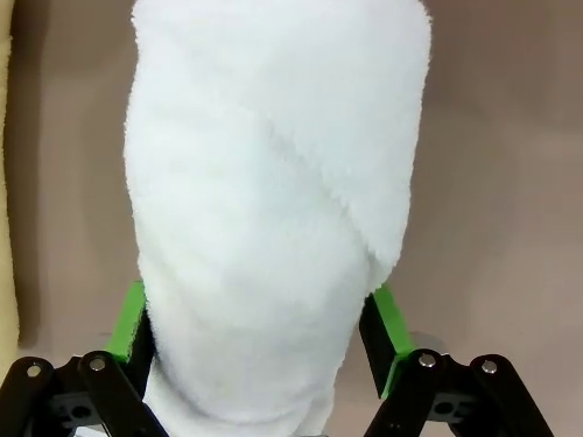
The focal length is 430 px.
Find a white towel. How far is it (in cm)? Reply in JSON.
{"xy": [275, 99], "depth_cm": 8.1}
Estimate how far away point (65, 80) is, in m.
0.162
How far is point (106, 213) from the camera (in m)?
0.181
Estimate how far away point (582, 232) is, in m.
0.170
